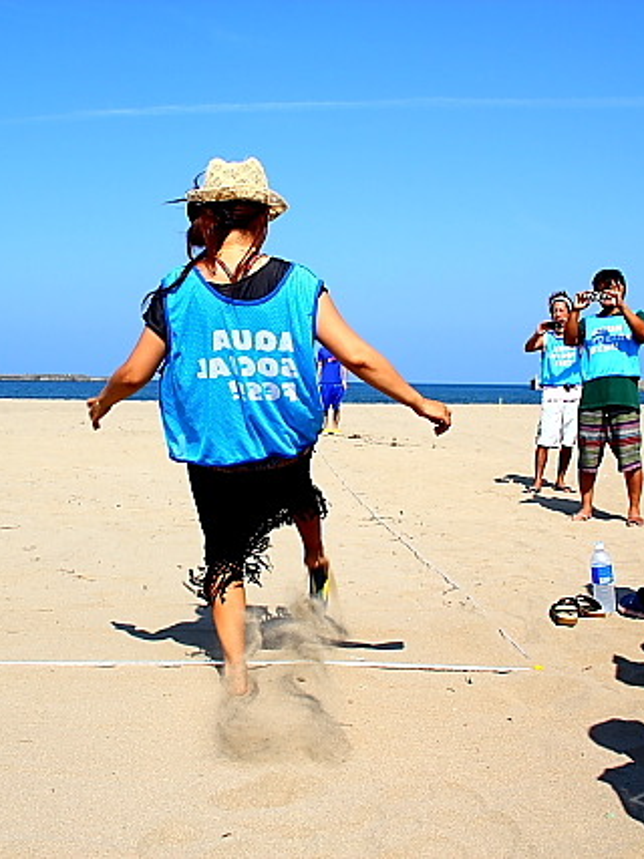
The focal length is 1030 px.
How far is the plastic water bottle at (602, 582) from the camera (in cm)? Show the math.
Edge pixels: (599, 541), (605, 613)
True size ≈ 34.6 cm
Size in pixels = √((605 − 599)² + (613 − 541)²) = 72 px
Distance = focal length × true size ÷ size in pixels = 1030 × 34.6 ÷ 72 = 495.0 cm
